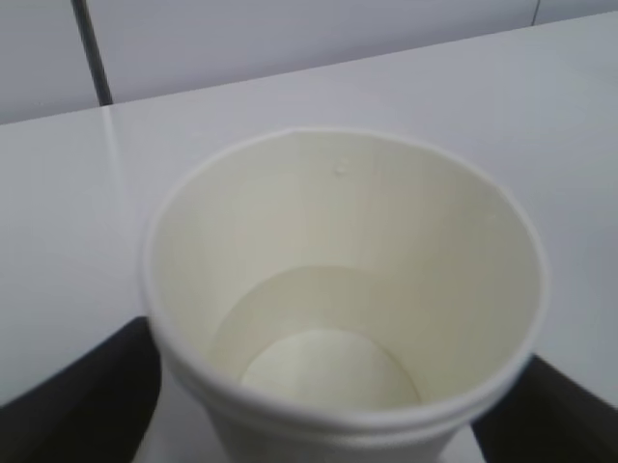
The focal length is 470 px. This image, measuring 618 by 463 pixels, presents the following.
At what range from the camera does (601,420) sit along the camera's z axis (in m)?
0.078

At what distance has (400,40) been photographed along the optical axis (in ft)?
1.290

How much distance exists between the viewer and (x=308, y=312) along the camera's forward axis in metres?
0.163

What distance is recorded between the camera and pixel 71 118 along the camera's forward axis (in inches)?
11.28

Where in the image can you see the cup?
(343, 288)

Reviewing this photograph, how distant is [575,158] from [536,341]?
0.136 metres

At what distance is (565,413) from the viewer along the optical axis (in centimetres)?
8.0

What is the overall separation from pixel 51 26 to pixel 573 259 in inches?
11.52

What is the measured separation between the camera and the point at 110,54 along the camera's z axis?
0.961ft

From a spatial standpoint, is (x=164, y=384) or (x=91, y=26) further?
(x=91, y=26)

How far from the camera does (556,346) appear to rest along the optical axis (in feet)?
0.547

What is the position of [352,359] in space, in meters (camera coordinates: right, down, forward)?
(0.015, 0.049, 0.162)

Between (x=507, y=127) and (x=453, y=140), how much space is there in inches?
1.56

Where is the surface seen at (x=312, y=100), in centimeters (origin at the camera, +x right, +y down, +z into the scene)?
(0.2, -7.5, 31.1)

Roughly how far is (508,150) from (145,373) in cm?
22.9

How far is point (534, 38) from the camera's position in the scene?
408mm

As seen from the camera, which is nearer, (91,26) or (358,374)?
(358,374)

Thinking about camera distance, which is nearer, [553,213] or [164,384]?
[164,384]
